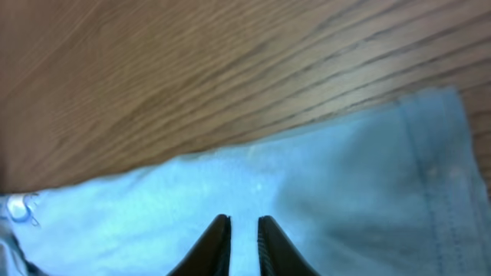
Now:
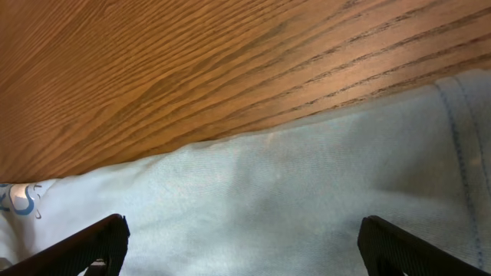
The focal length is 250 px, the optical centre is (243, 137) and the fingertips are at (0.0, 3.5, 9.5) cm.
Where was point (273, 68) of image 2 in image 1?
[256, 84]
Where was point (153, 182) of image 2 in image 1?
[145, 193]
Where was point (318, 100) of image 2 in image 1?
[297, 113]
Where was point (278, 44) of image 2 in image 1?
[260, 62]
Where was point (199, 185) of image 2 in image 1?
[189, 196]
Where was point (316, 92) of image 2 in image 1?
[295, 106]
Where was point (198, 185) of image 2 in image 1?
[187, 195]
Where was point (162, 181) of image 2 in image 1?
[153, 191]
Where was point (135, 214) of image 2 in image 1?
[128, 223]
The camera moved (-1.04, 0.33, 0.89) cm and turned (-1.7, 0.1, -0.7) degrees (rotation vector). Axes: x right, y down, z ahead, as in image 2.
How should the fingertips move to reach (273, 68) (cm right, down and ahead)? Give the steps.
Match in image 1: (256, 84)
Lens distortion: small
Corrected for the turn = (256, 84) rotated by (1.7, -0.1, 0.7) degrees = (256, 76)
Disparity in x = 256 - 273 = -17 px
Pixels from centre = 256 - 243 = 13 px
Depth = (focal length * move right - pixels from centre * move ahead) / disparity = (250 * (-1.04) - 13 * 0.89) / (-17) = (-260 - 11.57) / (-17) = -271.57 / (-17) = 16.0 cm
Right of the camera = (x - centre x) * depth / focal length = (273 - 243) * 16.0 / 250 = 1.9 cm
Down from the camera = (y - centre y) * depth / focal length = (68 - 137) * 16.0 / 250 = -4.4 cm
Offset = (right, down, depth) - fingertips = (1.9, -4.4, 16.0) - (0.0, 3.5, 9.5) = (1.9, -7.9, 6.5) cm
Is that point where the fingertips would close? no
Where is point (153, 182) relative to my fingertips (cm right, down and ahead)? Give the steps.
Match in image 1: (145, 193)
Lens distortion: small
Corrected for the turn = (145, 193) rotated by (1.7, -0.1, 0.7) degrees = (144, 184)
Disparity in x = 144 - 153 = -9 px, too small to triangulate
Estimated depth ~ 20.1 cm
Right of the camera = (x - centre x) * depth / focal length = (153 - 243) * 20.1 / 250 = -7.2 cm
Down from the camera = (y - centre y) * depth / focal length = (182 - 137) * 20.1 / 250 = 3.6 cm
Offset = (right, down, depth) - fingertips = (-7.2, 3.6, 20.1) - (0.0, 3.5, 9.5) = (-7.2, 0.1, 10.6) cm
Is that point where the fingertips would close? no
